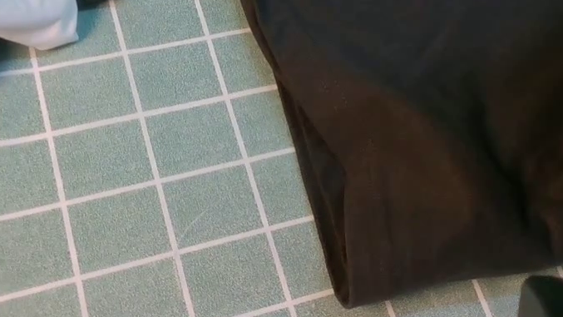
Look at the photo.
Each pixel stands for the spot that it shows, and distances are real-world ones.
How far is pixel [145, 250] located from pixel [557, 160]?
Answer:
0.226 m
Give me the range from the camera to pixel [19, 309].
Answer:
0.356 m
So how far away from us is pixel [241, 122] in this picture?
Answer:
0.407 m
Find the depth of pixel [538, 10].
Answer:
0.453 m
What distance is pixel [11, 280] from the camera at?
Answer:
0.361 m
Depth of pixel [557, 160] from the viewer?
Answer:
0.411 m
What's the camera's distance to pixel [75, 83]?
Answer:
0.406 m
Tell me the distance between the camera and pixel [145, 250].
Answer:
0.374 m
